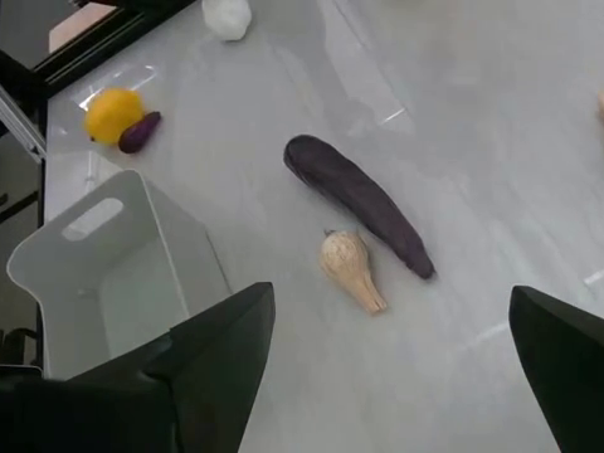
Horizontally, the garlic bulb is offset from the gripper to the left.
From the hand's current position, the long eggplant is to the left.
The approach depth from the fingertips to the long eggplant is about 201 mm.
